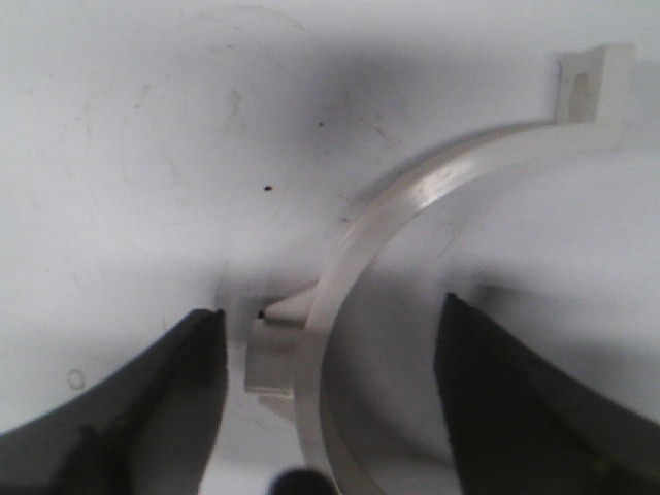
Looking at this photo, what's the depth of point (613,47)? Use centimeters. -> Approx. 10.6 centimeters.
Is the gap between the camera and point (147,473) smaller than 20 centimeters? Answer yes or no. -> Yes.
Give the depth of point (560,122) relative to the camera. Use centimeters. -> Approx. 11.9 centimeters.
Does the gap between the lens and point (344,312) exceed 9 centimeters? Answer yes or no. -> Yes.
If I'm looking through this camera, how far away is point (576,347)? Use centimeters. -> Approx. 13.1 centimeters.
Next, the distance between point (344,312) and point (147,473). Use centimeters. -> Approx. 6.4 centimeters.
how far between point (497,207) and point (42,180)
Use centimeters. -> Approx. 11.4 centimeters.
